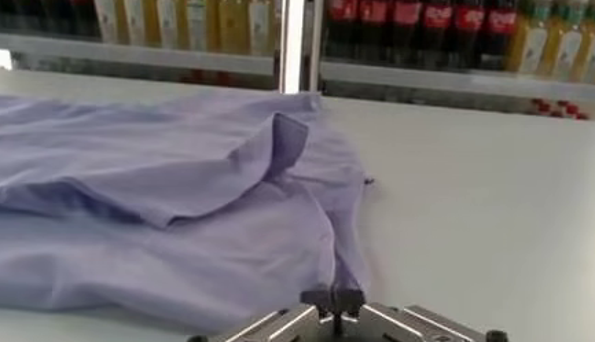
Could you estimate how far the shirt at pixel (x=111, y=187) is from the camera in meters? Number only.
0.319

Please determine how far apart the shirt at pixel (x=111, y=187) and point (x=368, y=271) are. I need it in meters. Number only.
0.183

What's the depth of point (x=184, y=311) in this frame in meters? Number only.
0.256

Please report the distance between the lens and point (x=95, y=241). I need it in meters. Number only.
0.291

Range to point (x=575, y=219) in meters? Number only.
0.353

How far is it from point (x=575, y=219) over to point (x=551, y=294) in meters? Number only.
0.110

